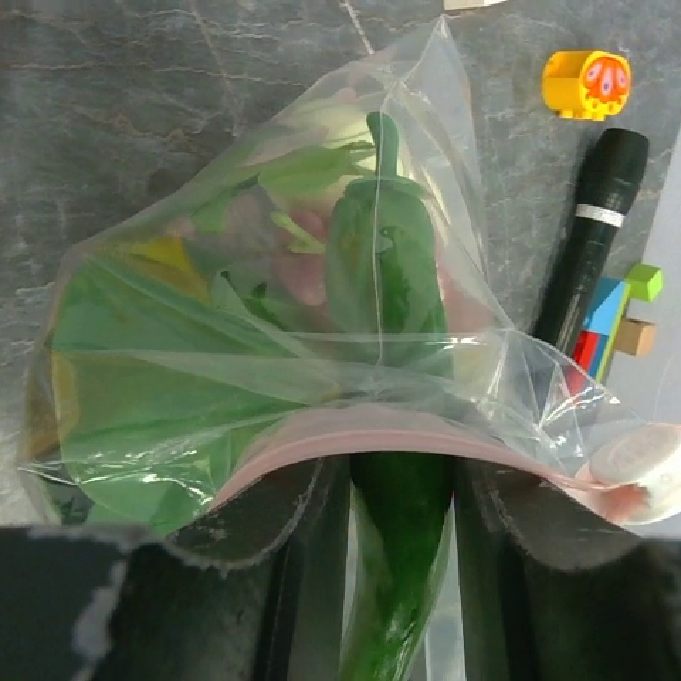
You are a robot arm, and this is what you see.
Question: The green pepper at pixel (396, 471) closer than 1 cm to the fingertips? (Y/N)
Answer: N

